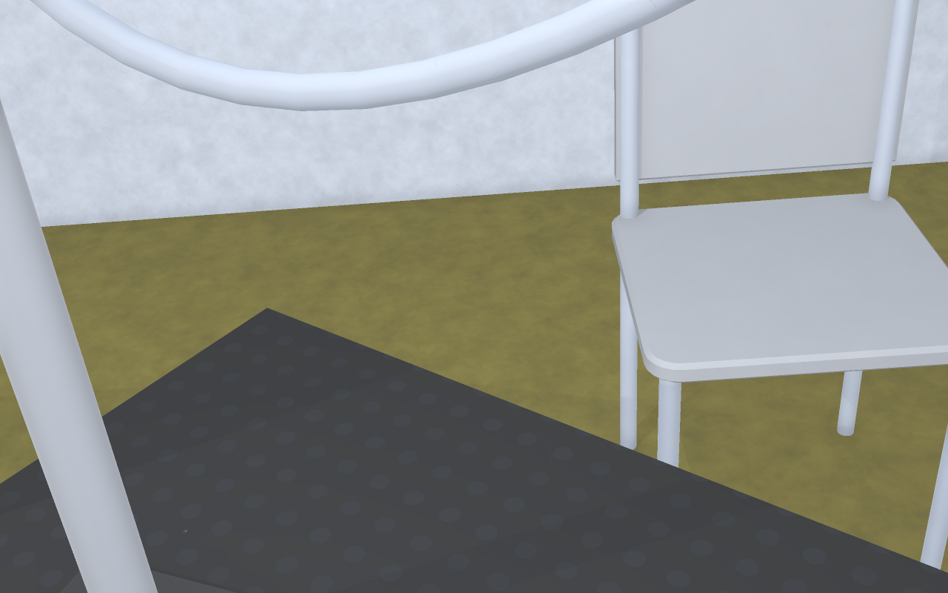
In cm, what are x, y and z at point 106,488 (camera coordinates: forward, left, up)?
(44.6, 14.9, -7.8)

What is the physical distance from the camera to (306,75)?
309mm

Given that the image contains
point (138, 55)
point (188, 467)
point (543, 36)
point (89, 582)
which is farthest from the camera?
point (188, 467)

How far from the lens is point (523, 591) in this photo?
542mm

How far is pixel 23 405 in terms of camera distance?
419mm

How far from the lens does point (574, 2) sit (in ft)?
8.34

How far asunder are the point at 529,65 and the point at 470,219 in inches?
95.17

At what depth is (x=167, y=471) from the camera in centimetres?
63.8

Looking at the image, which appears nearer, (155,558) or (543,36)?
(543,36)

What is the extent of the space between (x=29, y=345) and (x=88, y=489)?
7.1cm

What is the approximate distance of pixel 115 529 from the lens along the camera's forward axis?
456 millimetres

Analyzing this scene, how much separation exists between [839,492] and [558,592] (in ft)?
4.57

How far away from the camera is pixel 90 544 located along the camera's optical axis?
17.87 inches

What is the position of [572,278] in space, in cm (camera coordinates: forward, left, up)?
(242.9, -21.6, 4.0)

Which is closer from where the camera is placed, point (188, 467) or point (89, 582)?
point (89, 582)

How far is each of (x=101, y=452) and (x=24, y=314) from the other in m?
0.07

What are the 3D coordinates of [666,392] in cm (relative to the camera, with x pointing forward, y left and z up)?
(139.0, -24.3, -12.1)

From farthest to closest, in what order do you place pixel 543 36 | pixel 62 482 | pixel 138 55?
pixel 62 482
pixel 138 55
pixel 543 36

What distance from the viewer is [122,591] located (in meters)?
0.47

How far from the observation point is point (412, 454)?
63.5 cm

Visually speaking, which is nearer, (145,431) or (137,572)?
(137,572)

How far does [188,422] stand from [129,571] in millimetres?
213

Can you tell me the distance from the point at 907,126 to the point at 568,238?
905mm
